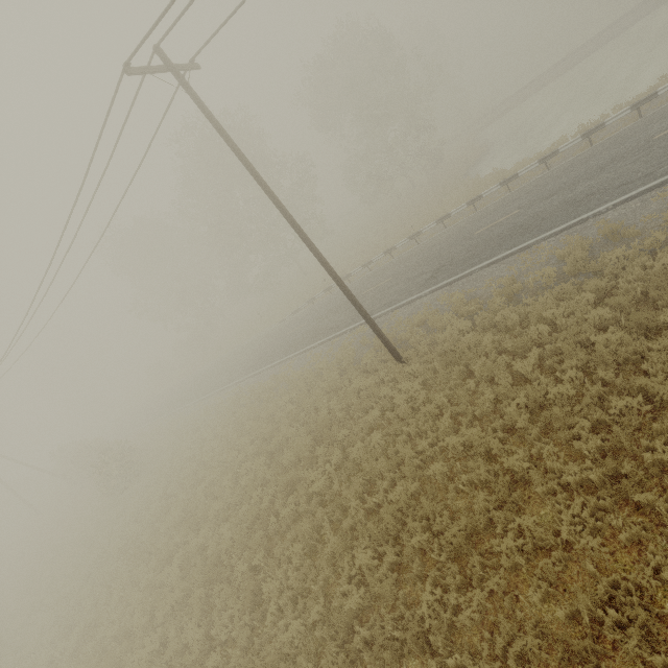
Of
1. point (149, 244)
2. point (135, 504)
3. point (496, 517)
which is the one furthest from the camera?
point (149, 244)

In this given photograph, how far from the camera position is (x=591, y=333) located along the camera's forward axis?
8609 mm

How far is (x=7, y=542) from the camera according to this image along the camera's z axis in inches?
1244

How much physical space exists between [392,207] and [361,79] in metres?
12.6

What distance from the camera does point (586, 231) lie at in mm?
12227

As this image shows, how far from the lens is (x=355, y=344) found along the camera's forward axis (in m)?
17.3

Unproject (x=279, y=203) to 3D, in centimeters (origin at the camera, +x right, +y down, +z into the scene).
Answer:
(-173, -414, 1056)

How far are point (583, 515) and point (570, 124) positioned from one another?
1107 inches

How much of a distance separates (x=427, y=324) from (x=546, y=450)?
785 cm

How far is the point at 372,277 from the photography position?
918 inches

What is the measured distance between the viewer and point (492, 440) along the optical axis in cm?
796

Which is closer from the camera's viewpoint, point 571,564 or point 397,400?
point 571,564

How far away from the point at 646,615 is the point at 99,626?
1613 centimetres

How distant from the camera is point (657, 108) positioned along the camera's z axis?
52.8 feet

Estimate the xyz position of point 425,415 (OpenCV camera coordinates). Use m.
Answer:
(2.80, 2.51, 10.23)

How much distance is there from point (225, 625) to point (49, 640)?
11.1 metres

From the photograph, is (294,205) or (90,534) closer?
(90,534)

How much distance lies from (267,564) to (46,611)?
14819 millimetres

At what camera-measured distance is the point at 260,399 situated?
19734 mm

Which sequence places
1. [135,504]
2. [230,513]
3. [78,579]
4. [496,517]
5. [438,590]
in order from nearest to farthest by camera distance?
[438,590], [496,517], [230,513], [78,579], [135,504]

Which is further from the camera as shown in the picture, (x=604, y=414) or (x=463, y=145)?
(x=463, y=145)
